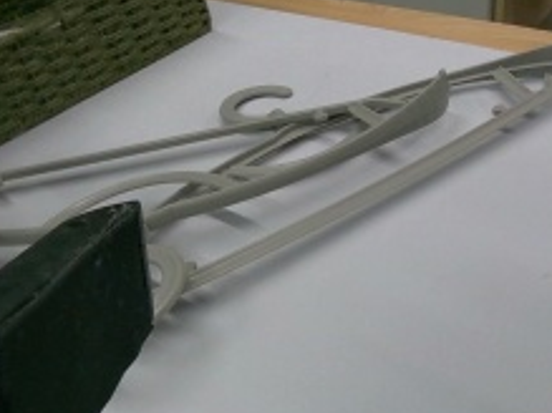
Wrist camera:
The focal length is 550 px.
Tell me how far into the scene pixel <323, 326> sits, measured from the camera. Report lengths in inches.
10.5 inches.
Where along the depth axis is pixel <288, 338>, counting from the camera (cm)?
26.6 centimeters.
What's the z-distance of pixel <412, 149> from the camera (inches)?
14.1 inches.
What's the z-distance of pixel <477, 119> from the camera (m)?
0.369 meters.
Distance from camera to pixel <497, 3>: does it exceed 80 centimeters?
Yes.
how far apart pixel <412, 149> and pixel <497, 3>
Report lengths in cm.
130.2 centimeters.
